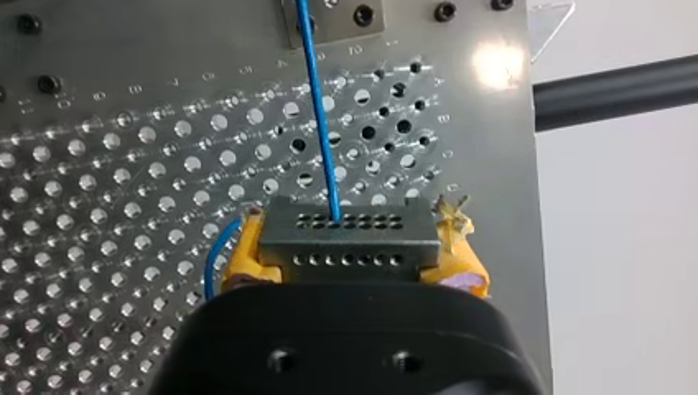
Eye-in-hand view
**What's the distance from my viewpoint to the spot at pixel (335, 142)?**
30.2 centimetres

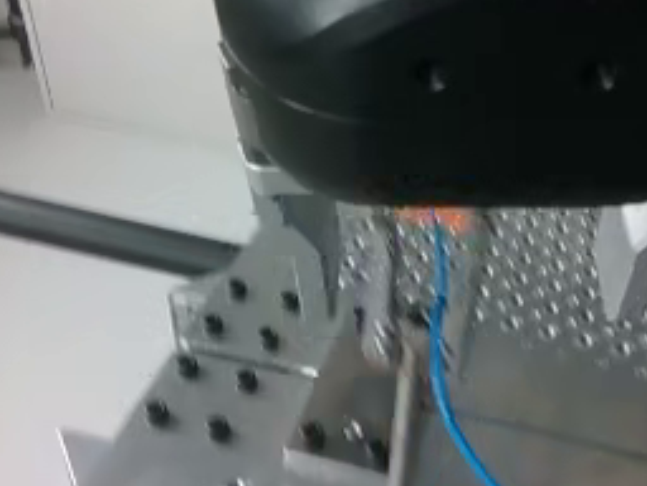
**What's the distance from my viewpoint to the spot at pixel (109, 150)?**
186.0 centimetres

